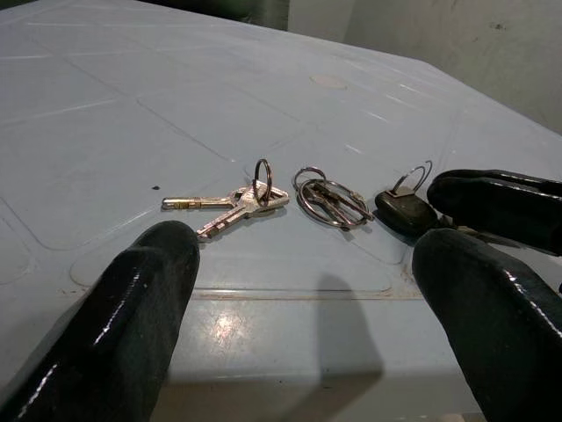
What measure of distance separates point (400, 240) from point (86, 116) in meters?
0.207

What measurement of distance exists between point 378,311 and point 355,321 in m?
0.013

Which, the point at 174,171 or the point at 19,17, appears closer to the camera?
the point at 174,171

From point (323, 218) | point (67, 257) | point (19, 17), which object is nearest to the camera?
point (67, 257)

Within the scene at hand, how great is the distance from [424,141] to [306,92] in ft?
0.448

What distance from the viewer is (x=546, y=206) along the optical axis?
0.160 metres

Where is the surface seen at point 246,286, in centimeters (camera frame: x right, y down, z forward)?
(-1.6, 3.0, 13.6)

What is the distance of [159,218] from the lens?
158 millimetres

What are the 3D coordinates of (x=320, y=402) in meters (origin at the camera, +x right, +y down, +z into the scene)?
(0.010, 0.064, 0.118)

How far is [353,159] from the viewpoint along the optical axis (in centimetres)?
26.5

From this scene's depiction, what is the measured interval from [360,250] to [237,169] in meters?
0.087

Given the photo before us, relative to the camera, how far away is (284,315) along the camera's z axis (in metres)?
0.129

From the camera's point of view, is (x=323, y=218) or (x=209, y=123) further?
(x=209, y=123)

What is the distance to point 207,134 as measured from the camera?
244 mm

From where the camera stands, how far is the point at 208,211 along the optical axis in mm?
171

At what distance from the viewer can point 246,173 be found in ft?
0.690

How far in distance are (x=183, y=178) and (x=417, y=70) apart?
69.3 cm

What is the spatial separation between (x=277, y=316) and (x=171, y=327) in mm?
51

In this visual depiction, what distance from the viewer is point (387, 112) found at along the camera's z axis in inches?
15.79

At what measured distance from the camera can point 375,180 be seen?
242mm

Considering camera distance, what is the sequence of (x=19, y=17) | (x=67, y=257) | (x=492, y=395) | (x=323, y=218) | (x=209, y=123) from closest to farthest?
(x=492, y=395)
(x=67, y=257)
(x=323, y=218)
(x=209, y=123)
(x=19, y=17)

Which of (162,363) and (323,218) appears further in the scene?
(323,218)

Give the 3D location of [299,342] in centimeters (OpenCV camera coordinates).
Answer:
(0.3, 4.5, 12.1)
